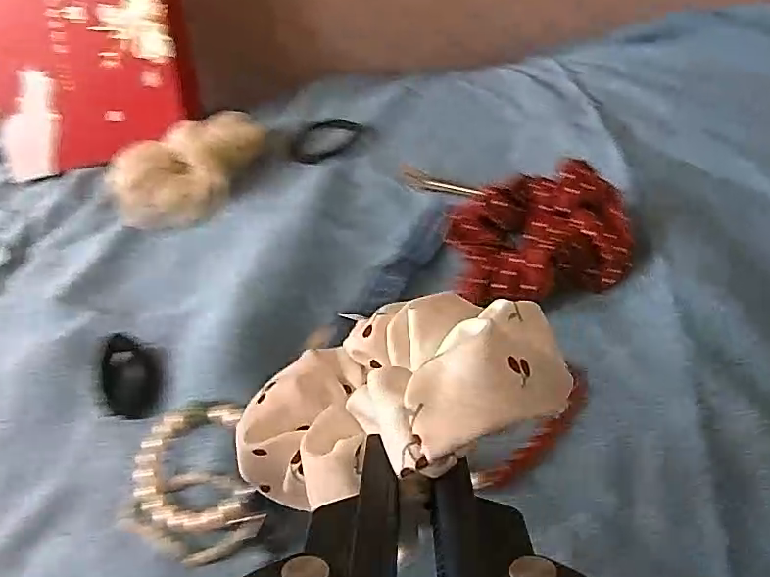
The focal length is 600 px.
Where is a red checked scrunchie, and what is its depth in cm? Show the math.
Location: (526, 236)
Opposite edges: (456, 248), (627, 217)
Apparent span = √((627 - 456)² + (248 - 217)²) = 174 px
Actual span ≈ 8.6 cm
Depth = focal length · actual span / apparent span = 600 · 8.6 / 174 = 29.7 cm
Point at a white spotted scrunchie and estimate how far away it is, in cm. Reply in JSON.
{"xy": [434, 373], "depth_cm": 11.1}
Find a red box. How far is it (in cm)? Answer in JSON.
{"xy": [80, 28], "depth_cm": 44.6}
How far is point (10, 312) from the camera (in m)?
0.387
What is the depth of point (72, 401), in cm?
31.1
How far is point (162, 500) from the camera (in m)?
0.254
